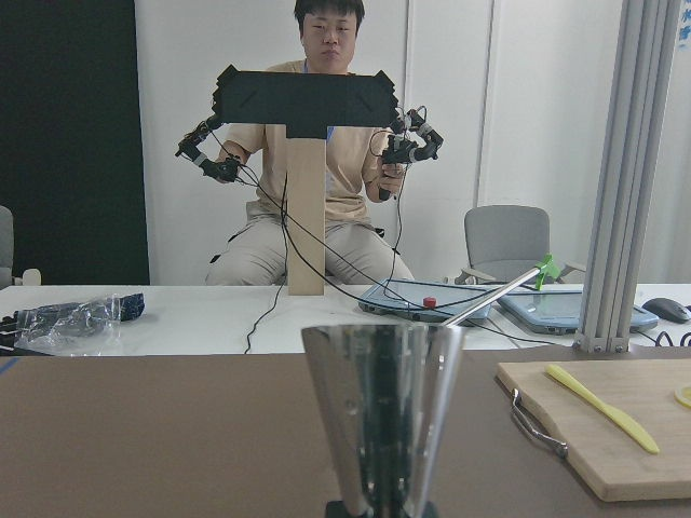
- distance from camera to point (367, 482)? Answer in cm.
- 13.6 cm.
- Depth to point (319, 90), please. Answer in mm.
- 1183 mm.
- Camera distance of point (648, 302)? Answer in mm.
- 1223 mm.
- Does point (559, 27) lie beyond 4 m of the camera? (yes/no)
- No.
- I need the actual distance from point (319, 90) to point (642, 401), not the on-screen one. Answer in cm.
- 93.1 cm.
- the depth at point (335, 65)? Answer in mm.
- 1635 mm.
